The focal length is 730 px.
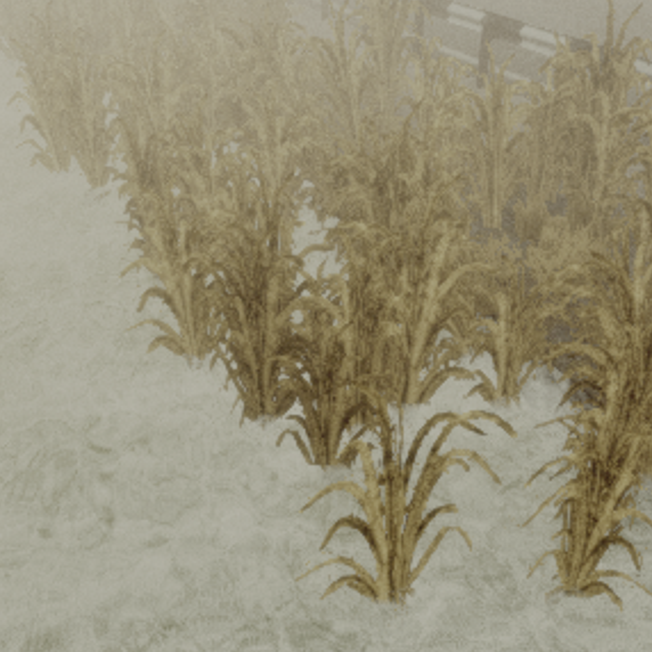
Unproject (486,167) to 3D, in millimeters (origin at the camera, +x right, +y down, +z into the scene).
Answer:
(1549, -1492, 7694)

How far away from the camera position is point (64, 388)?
6.68 m

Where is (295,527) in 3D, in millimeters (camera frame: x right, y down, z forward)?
(-234, 1488, 5153)

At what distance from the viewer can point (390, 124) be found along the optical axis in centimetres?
1015

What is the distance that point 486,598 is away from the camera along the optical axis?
4613mm

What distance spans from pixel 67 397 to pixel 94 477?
3.89 ft

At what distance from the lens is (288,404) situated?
5704mm

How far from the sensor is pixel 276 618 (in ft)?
14.7

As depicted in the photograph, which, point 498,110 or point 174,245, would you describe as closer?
point 174,245

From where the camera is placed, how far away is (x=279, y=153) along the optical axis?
8048 millimetres

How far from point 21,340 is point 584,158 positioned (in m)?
5.93

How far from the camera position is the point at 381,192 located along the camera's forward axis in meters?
6.67

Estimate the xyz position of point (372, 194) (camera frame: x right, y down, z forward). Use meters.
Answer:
(0.36, -1.05, 6.47)

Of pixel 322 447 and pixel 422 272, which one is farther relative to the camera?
pixel 422 272

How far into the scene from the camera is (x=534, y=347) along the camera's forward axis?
5.73 metres

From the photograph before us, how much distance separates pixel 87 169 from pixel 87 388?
14.1 ft

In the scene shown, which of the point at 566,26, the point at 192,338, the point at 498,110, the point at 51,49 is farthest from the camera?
the point at 566,26

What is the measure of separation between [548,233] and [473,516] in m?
3.19

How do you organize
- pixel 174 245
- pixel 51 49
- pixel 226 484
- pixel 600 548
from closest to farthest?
pixel 600 548
pixel 226 484
pixel 174 245
pixel 51 49

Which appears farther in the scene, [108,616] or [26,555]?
[26,555]

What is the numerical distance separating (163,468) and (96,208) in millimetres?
5494

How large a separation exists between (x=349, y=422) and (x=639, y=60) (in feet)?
21.6

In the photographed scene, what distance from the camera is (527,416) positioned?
19.9ft
